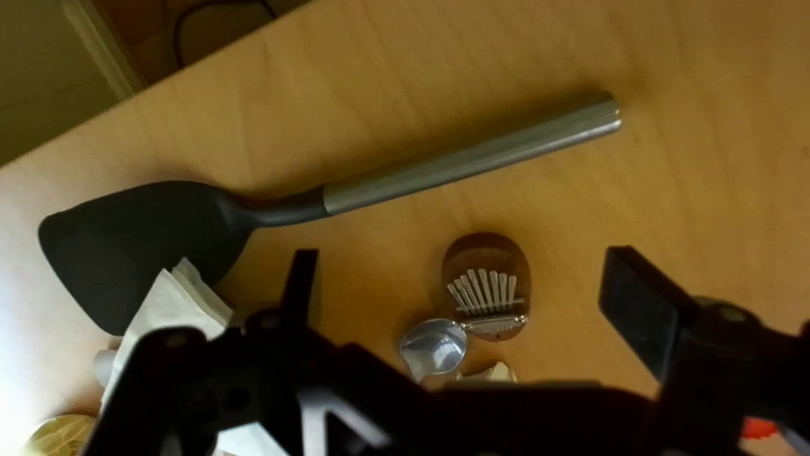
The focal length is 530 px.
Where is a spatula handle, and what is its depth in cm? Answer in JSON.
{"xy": [590, 122], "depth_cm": 25.7}
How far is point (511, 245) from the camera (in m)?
0.310
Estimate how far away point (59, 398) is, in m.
0.463
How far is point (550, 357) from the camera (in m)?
0.342
